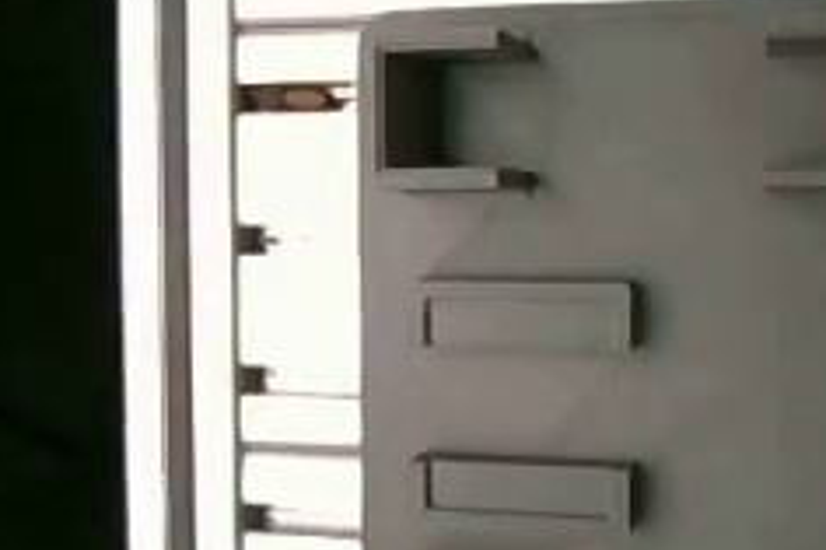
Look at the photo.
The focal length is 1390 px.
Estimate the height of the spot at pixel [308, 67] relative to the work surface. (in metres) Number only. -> 0.000
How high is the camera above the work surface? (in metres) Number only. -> 0.355
